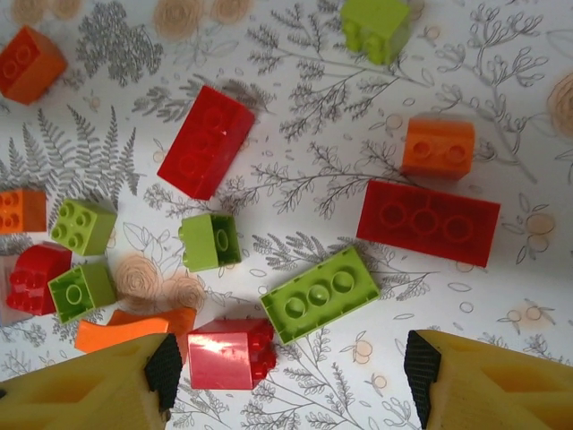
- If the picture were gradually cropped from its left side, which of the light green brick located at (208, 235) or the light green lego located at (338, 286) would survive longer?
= the light green lego
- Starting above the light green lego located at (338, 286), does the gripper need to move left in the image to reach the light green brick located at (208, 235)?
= yes
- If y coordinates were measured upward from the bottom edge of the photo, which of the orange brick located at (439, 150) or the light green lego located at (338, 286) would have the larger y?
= the orange brick
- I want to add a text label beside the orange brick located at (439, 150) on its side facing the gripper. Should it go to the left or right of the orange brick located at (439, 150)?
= left
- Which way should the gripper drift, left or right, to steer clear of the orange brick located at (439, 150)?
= left
